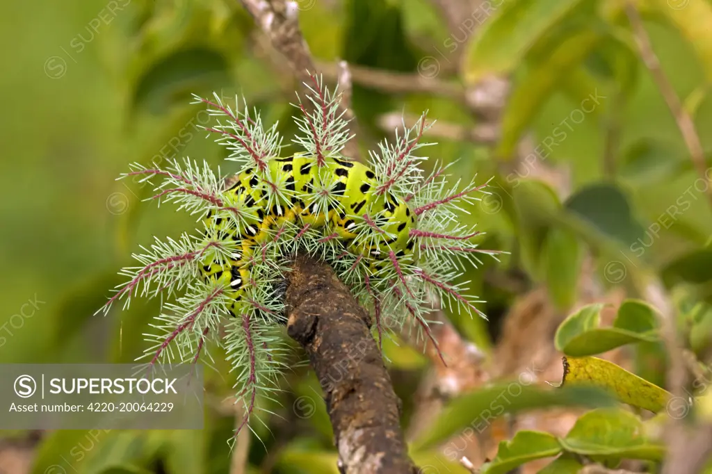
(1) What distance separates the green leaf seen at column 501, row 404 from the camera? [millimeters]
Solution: About 222mm
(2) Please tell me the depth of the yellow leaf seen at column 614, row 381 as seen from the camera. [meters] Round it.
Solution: About 0.21m
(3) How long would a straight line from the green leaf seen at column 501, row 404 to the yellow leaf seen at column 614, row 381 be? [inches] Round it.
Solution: About 1in
